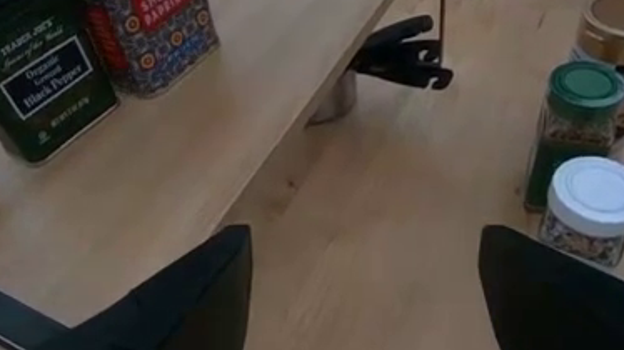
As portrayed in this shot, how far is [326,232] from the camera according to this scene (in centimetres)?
40.5

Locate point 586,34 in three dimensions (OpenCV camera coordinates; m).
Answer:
(0.191, -0.098, 0.369)

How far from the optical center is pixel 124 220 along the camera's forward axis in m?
0.240

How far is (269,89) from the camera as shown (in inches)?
11.50

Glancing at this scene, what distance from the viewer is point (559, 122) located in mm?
331

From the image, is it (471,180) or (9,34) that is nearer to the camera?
(9,34)

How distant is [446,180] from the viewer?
1.396ft

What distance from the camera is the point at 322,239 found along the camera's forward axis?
1.317 feet

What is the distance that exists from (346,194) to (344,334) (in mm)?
118

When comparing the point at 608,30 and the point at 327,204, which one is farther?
the point at 327,204

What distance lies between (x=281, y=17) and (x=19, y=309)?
23.0 cm

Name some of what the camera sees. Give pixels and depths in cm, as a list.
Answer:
- dark green tin (27, 59): 24.4 cm

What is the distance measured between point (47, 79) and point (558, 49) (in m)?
0.461

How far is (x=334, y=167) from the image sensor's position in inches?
17.72

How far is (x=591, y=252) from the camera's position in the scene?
0.274 m

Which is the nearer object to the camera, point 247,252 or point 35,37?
point 247,252

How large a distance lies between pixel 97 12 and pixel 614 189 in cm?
27.3

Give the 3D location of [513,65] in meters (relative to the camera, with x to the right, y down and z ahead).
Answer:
(0.193, -0.105, 0.513)
